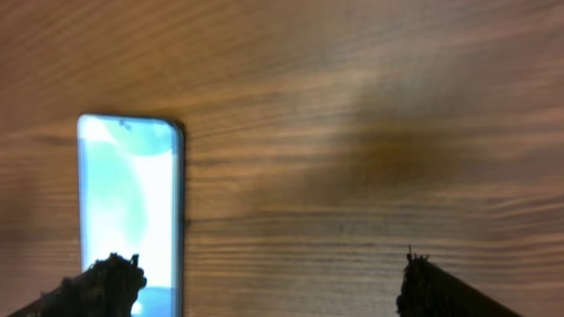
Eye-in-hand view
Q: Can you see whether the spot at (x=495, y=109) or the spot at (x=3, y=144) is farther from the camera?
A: the spot at (x=3, y=144)
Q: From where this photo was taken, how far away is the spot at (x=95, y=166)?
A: around 191 millimetres
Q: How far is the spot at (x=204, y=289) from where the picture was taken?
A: around 189 millimetres
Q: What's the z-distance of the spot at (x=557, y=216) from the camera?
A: around 133 millimetres
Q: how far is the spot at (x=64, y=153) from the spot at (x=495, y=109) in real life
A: around 252 millimetres
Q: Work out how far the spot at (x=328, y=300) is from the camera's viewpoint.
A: around 167 millimetres
